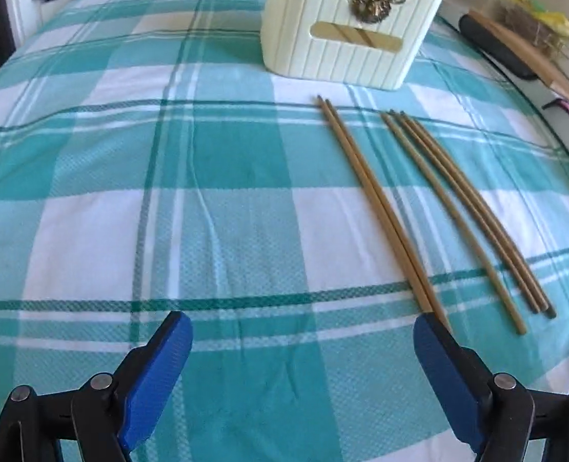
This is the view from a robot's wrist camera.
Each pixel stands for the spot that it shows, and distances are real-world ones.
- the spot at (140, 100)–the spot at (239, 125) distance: 9.6 centimeters
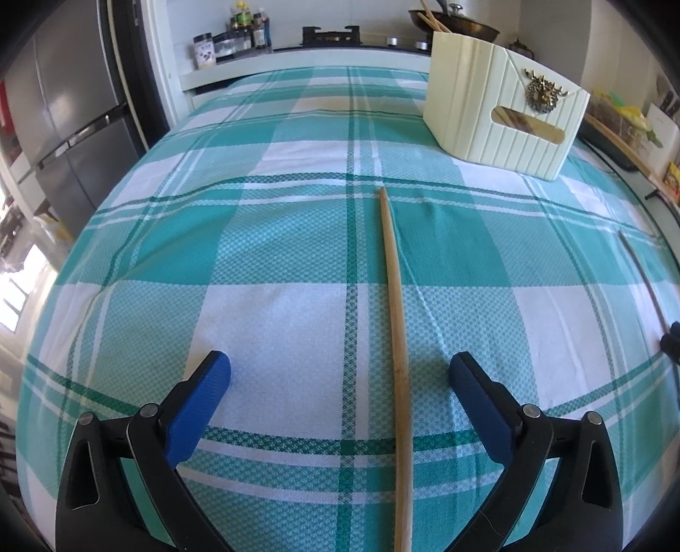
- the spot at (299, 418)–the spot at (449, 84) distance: 28.5 centimeters
